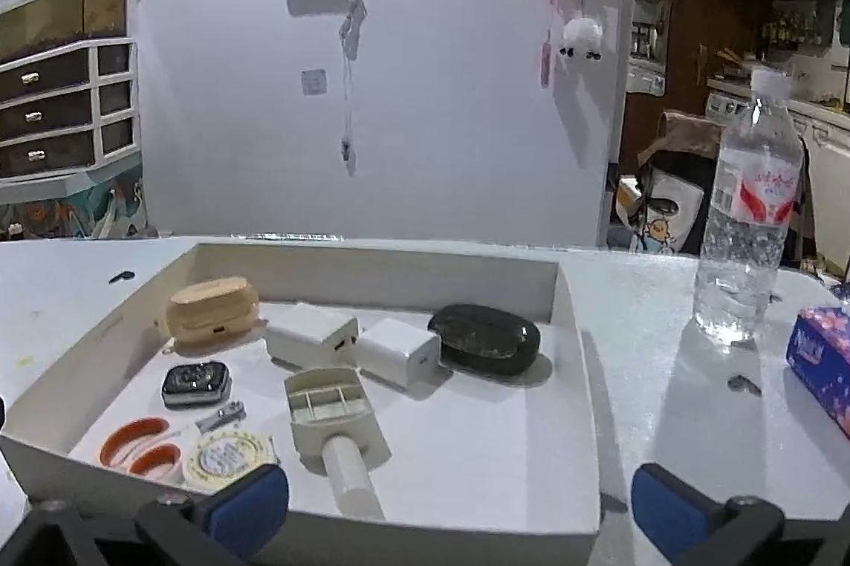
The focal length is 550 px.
In an upside-down mirrored copy of this picture, flipped only top to bottom, which half holds the tan earbud case near column 213, row 304: right or left?
A) left
B) right
=> A
Which sits closer to the frame's left border: the smartwatch or the black mouse?
A) the smartwatch
B) the black mouse
=> A
Would it be wrong to deny that the black mouse is to the right of the round tape, from the camera's perspective?
A) yes
B) no
=> A
Would a gripper starting at the left edge of the image have more or less risk of hitting the smartwatch than one at the right edge?
A) less
B) more
=> B
Suppose the picture is rotated 270 degrees clockwise. Is the tan earbud case near column 213, row 304 then in the top or bottom half?
A) bottom
B) top
=> A
